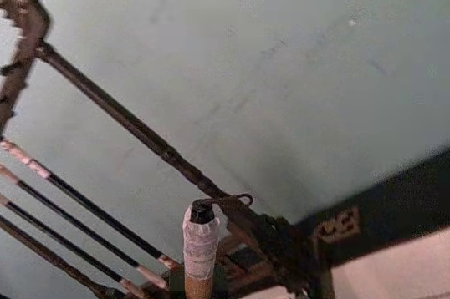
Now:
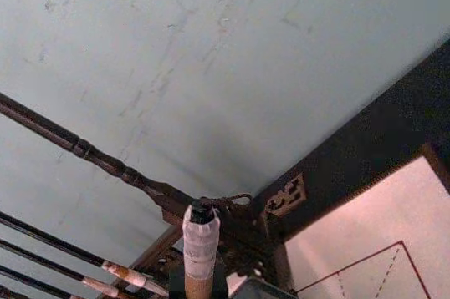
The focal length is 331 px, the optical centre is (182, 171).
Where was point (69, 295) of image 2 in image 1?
[121, 277]
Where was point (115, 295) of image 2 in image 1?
[163, 286]
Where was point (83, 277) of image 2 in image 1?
[137, 265]
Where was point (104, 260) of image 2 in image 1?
[161, 254]
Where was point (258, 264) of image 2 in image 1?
[306, 284]
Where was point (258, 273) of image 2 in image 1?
[305, 293]
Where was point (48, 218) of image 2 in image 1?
[104, 202]
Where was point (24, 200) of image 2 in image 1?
[87, 183]
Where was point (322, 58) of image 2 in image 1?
[401, 103]
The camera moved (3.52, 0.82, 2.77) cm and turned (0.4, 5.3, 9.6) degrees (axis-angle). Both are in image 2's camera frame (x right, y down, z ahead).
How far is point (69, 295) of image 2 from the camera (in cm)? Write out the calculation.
Match in image 1: (121, 277)
Lens distortion: small
Corrected for the turn = (121, 277) rotated by (-0.4, -5.3, -9.6) degrees = (108, 293)
Parallax in x = 108 − 69 = 39 px
Pixels from centre = 108 − 182 = -74 px
Depth = (focal length × move right − pixels from centre × move ahead) / parallax = (331 × 3.52 − (-74) × 2.77) / 39 = (1165.12 − (-204.98)) / 39 = 1370.1 / 39 = 35.1 cm
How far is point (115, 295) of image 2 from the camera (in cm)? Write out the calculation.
Match in image 1: (163, 286)
Lens distortion: small
Corrected for the turn = (163, 286) rotated by (-0.4, -5.3, -9.6) degrees = (152, 294)
Parallax in x = 152 − 115 = 37 px
Pixels from centre = 152 − 182 = -30 px
Depth = (focal length × move right − pixels from centre × move ahead) / parallax = (331 × 3.52 − (-30) × 2.77) / 37 = (1165.12 − (-83.1)) / 37 = 1248.22 / 37 = 33.7 cm
